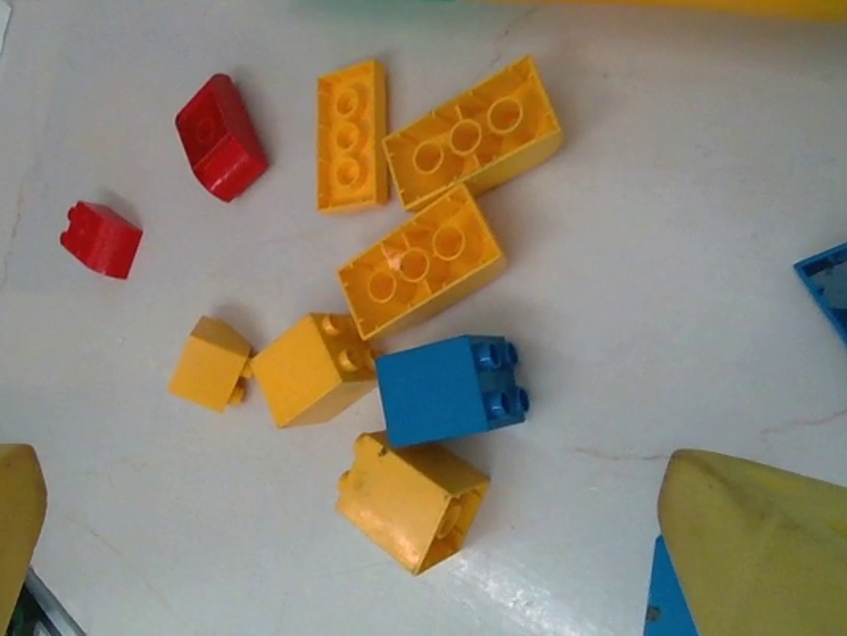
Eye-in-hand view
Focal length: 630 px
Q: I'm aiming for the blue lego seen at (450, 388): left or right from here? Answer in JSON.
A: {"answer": "right"}
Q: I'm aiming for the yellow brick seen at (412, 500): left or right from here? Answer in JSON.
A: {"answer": "right"}
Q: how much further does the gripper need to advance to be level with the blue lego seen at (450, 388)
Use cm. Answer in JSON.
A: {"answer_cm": 9.6}
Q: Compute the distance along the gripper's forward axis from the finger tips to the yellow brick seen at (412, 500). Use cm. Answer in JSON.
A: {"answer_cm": 8.2}
